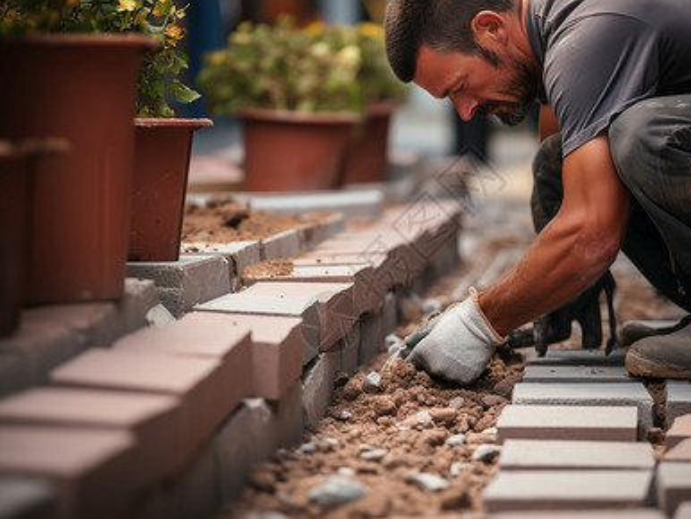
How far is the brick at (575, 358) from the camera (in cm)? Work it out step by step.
Opposite edges: (524, 357), (625, 357)
Actual span ~ 33.3 cm
Apparent span = 625 - 524 = 101 px
Focal length ~ 950 px
Depth = focal length * actual span / apparent span = 950 * 33.3 / 101 = 313.2 cm
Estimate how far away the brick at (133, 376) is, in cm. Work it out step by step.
Opposite edges: (50, 373), (239, 400)
Actual span ~ 38.4 cm
Apparent span = sqrt((239 - 50)**2 + (400 - 373)**2) = 191 px
Depth = focal length * actual span / apparent span = 950 * 38.4 / 191 = 191.0 cm
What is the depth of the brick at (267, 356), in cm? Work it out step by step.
Opposite edges: (180, 320), (301, 320)
Actual span ~ 29.5 cm
Apparent span = 301 - 180 = 121 px
Depth = focal length * actual span / apparent span = 950 * 29.5 / 121 = 231.6 cm
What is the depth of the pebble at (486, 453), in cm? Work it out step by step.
Opposite edges: (472, 453), (499, 453)
Actual span ~ 6.7 cm
Apparent span = 499 - 472 = 27 px
Depth = focal length * actual span / apparent span = 950 * 6.7 / 27 = 235.7 cm
